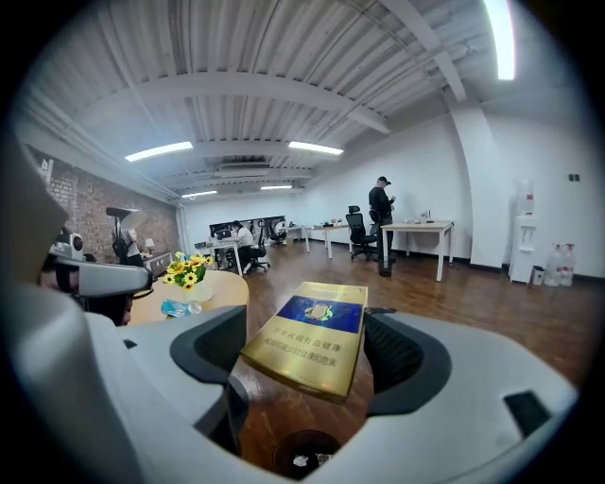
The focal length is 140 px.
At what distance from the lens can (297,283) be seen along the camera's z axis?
217.7 centimetres

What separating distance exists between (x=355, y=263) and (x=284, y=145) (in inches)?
121.40

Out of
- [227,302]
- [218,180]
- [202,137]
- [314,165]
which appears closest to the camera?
[227,302]

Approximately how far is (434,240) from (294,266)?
282.4cm

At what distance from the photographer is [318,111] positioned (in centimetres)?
201.2

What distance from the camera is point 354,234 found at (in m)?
3.040

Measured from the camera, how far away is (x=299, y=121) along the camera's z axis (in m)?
2.275

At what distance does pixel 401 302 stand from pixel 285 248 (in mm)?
4315

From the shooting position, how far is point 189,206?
14.131 ft

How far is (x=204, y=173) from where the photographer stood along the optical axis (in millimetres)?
3471

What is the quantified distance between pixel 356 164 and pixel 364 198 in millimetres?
913

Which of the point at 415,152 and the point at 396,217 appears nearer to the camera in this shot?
the point at 415,152

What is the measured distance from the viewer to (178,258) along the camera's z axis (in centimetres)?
38.5

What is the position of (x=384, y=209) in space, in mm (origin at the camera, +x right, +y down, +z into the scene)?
(1438, -549, 2315)

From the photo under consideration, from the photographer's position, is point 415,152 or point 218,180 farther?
point 218,180

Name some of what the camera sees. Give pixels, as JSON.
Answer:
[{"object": "small black bin", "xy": [304, 455]}]

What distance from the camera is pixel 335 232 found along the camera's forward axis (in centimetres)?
474.1

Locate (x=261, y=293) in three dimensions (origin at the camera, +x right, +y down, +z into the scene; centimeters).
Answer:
(-60.4, 76.8, 193.8)
